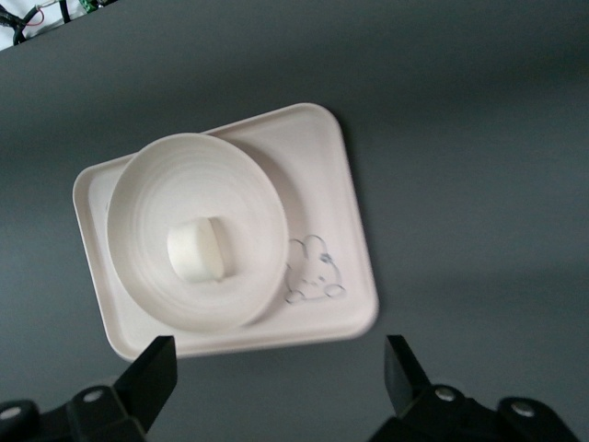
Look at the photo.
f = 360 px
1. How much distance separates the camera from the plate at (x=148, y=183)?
35.5cm.
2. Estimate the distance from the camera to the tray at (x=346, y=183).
32.1cm.
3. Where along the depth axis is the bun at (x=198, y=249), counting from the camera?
32.3cm.
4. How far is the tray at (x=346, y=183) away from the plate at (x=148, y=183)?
19.6cm.
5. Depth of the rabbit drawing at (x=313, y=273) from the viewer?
34.0cm.
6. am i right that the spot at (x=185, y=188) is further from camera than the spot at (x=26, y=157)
Nope.
